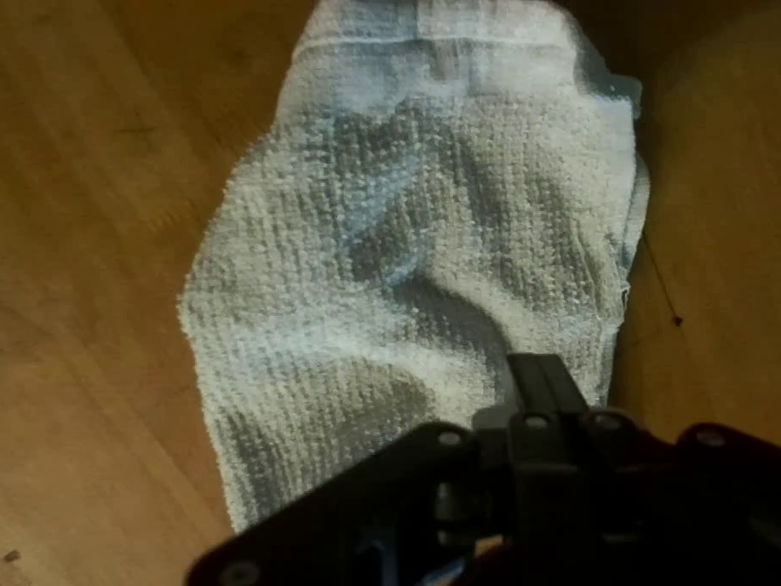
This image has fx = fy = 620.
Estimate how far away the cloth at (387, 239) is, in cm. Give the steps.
True span ≈ 18.1 cm
Endpoints: (185, 289), (646, 176)
Apparent span = √((646 − 185)² + (289 − 176)²) = 475 px
Depth = focal length × true span / apparent span = 620 × 18.1 / 475 = 23.6 cm
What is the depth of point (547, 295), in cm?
25.9
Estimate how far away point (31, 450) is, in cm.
25.1
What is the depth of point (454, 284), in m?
0.250
